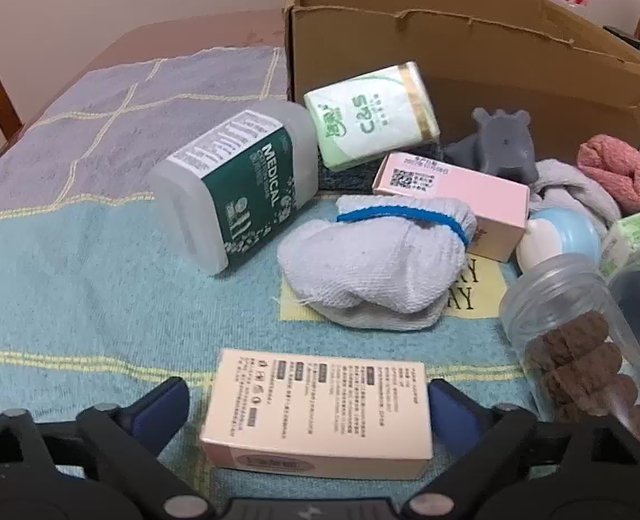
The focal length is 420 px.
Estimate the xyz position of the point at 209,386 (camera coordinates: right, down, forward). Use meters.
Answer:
(-0.048, 0.055, 0.172)

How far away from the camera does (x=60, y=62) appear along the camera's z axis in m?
1.119

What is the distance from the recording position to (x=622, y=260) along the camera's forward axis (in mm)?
180

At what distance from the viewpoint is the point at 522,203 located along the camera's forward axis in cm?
19.7

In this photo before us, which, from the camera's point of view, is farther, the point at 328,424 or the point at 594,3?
the point at 594,3

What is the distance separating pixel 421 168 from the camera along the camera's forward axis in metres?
0.213

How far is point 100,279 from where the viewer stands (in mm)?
213

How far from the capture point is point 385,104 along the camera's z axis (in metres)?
0.212

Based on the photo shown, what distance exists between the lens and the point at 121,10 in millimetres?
1035

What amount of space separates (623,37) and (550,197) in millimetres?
528

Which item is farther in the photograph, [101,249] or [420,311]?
[101,249]

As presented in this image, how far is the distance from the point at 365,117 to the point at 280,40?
0.382 meters

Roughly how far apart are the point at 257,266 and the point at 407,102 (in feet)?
0.391

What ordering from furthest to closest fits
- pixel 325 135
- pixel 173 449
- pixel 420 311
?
1. pixel 325 135
2. pixel 420 311
3. pixel 173 449

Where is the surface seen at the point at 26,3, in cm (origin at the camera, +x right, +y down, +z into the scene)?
(-95.5, -87.5, 92.7)

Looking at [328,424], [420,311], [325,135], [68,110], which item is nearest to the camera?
[328,424]

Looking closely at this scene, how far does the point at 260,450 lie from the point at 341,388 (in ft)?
0.116

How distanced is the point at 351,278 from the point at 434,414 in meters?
0.062

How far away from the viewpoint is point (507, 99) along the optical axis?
0.249 meters

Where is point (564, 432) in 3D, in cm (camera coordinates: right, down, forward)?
(6.0, 4.1, 8.3)

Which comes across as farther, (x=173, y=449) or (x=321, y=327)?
(x=321, y=327)

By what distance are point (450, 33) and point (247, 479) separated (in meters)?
0.257

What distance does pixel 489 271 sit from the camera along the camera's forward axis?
219 mm
